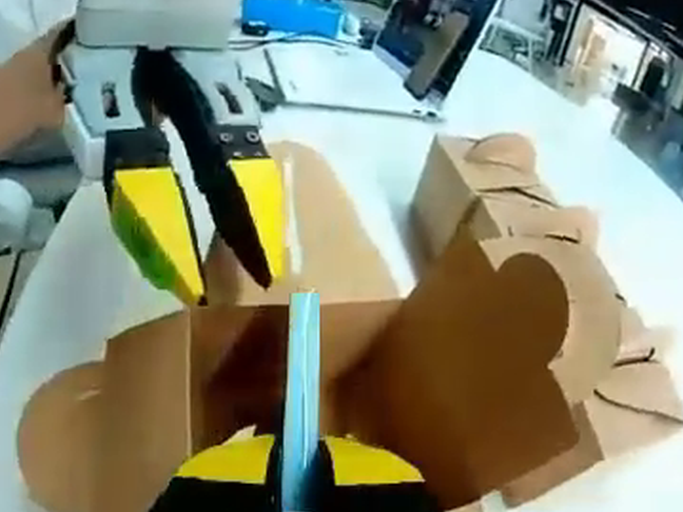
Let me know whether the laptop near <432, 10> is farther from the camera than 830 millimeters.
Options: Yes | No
No
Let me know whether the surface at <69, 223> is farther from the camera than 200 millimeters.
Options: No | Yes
Yes
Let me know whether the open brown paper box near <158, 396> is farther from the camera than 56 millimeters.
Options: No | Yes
Yes
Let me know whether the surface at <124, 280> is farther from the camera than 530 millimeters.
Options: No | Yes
No
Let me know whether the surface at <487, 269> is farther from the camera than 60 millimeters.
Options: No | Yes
Yes
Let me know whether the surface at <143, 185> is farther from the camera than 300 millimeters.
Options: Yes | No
No
